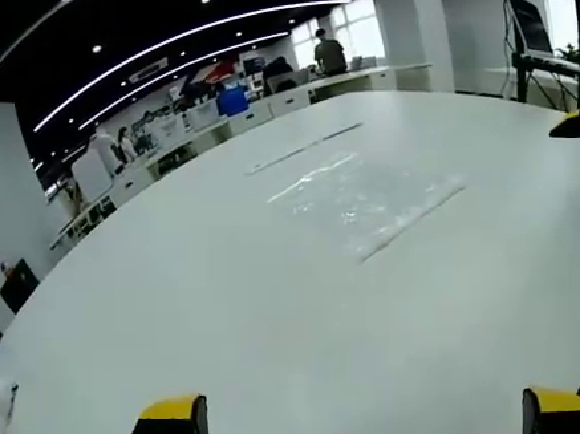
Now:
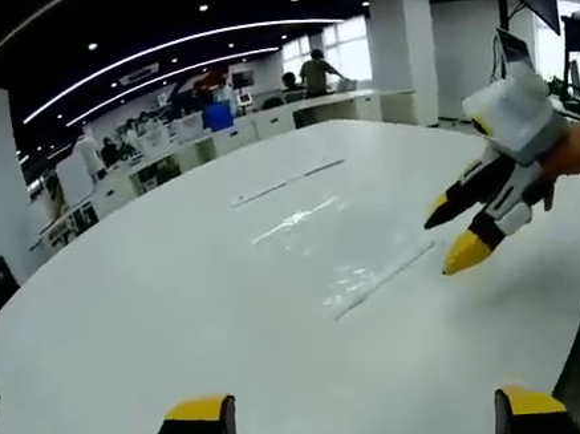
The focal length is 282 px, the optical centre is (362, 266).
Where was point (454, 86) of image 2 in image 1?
[469, 58]
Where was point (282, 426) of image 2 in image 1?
[295, 384]
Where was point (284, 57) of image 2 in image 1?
[294, 41]
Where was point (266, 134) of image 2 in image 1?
[281, 113]
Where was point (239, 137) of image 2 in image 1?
[255, 119]
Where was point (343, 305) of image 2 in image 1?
[365, 250]
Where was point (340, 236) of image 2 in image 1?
[360, 188]
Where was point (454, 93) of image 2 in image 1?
[469, 64]
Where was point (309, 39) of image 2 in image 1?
[318, 21]
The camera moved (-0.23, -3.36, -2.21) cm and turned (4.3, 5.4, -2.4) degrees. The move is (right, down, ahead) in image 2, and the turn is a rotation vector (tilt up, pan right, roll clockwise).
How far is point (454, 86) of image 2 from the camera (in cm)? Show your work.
In image 1: (469, 58)
Lens distortion: too large to triangulate
Depth by eye ≈ 361.5 cm
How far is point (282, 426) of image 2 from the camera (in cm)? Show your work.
In image 1: (295, 384)
Lens distortion: too large to triangulate
Depth by eye ≈ 18.3 cm
